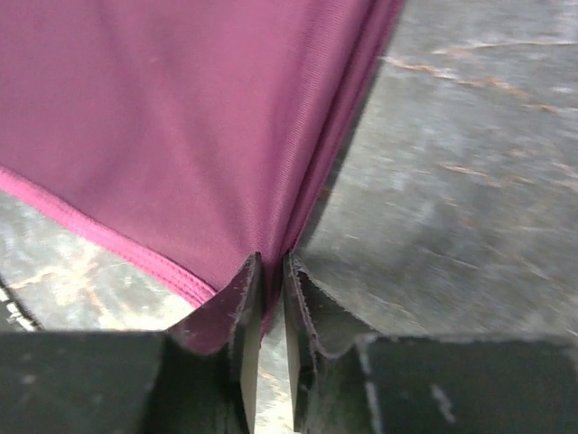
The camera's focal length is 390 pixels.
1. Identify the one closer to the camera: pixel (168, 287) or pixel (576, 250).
Pixel (576, 250)
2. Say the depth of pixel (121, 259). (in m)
0.187m
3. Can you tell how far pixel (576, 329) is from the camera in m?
0.121m
